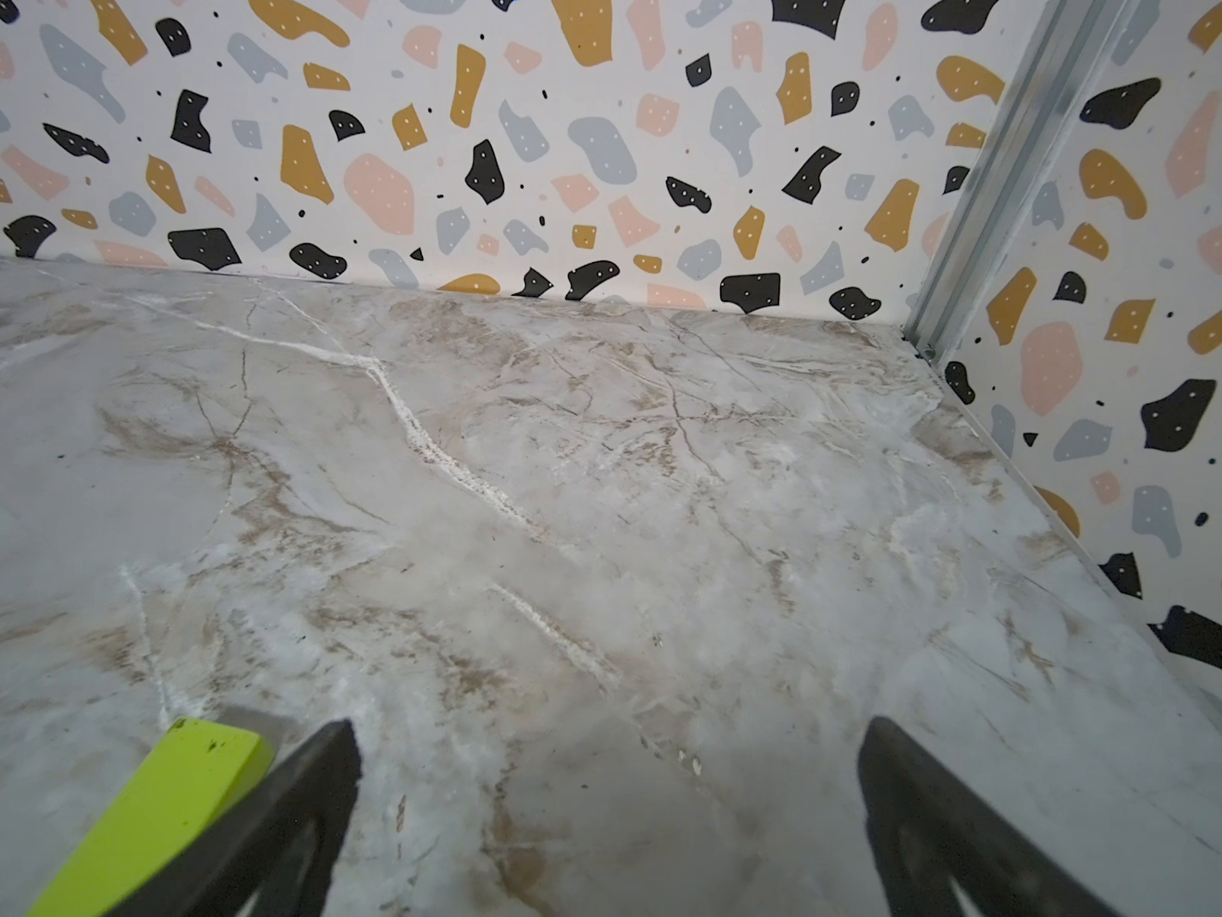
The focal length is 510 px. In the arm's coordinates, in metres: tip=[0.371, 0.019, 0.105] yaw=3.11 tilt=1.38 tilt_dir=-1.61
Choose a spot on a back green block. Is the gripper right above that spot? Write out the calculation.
Back green block: pixel (179, 800)
Spot straight below the gripper: (590, 905)
Error right in the picture ≈ -0.123 m
Error up in the picture ≈ 0.017 m
Picture right, in the arm's axes = (cos(yaw), sin(yaw)) = (cos(3.11), sin(3.11)) = (-1.000, 0.032)
Picture up, in the arm's axes = (-sin(yaw), cos(yaw)) = (-0.032, -1.000)
Move = error right · picture right + error up · picture up = -0.123 · (-1.000, 0.032) + 0.017 · (-0.032, -1.000) = (0.122, -0.021) m
Goal = tip + move = (0.371, 0.019) + (0.122, -0.021) = (0.493, -0.002) m
Distance to move = √(0.122² + (-0.021)²) = 0.124 m
Lined up (within 0.02 m)? 0.124 ≥ 0.02, so no
